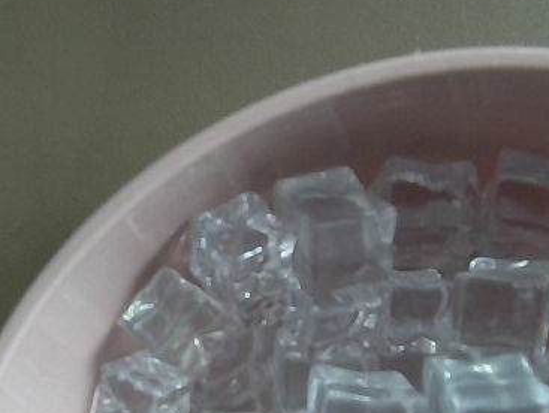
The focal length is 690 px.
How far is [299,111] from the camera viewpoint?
12.0cm

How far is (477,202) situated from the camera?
16.7cm

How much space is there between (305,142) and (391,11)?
0.086m

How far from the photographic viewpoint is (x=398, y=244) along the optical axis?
0.167m

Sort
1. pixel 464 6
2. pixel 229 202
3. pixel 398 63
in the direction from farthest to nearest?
1. pixel 464 6
2. pixel 229 202
3. pixel 398 63

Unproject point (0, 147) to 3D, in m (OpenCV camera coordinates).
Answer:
(-0.084, -0.018, 0.216)

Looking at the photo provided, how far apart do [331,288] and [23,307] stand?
0.238 feet

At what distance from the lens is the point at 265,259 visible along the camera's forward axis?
162mm

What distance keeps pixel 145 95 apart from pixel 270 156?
0.269 ft

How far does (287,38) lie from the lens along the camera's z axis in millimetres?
214

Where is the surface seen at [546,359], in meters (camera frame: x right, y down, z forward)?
(0.065, 0.036, 0.162)

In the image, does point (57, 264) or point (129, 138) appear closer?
point (57, 264)

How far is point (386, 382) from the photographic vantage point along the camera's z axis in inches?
6.36

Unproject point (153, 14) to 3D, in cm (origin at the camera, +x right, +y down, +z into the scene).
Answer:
(-3.6, -5.8, 21.4)

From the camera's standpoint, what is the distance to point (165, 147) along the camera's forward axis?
215 millimetres

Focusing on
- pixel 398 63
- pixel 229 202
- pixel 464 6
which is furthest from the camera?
pixel 464 6

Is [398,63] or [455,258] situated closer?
[398,63]

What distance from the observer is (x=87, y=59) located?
0.215 metres

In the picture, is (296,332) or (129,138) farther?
(129,138)

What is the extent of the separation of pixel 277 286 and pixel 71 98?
0.097m

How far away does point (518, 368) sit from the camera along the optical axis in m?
0.156

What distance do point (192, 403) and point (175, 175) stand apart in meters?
0.073

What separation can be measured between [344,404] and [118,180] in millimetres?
102
